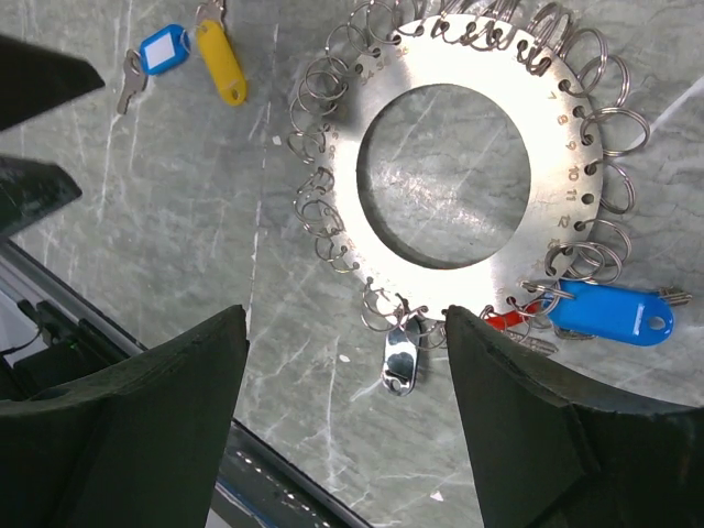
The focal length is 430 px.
**Question:** Give an estimate of the overall length of the yellow tag @ 213,44.
1: 3.1 centimetres
2: 5.1 centimetres
**Answer:** 2

**Question:** the blue-tagged key @ 165,50 broader than 1 centimetre
1: Yes
2: No
**Answer:** 1

**Question:** Along the viewing direction, how far away is the yellow tag @ 213,44?
1: 151.4 centimetres
2: 25.0 centimetres
3: 45.5 centimetres
4: 83.0 centimetres
**Answer:** 2

**Question:** Could you figure out which of the blue tag @ 624,316 and the silver key @ 135,77 is farther away?
1: the silver key
2: the blue tag
**Answer:** 1

